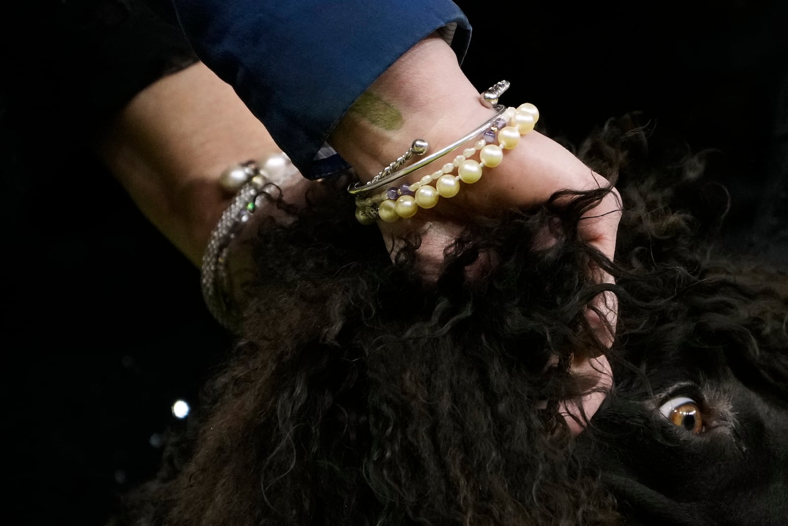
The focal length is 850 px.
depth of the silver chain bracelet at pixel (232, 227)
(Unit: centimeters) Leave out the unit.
35.1

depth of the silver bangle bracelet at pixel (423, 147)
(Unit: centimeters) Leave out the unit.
25.6

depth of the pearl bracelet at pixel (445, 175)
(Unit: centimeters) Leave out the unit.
25.8

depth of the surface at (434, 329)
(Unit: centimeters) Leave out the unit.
26.4

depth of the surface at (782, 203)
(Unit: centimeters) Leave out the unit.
42.0

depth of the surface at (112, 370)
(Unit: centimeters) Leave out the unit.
40.2

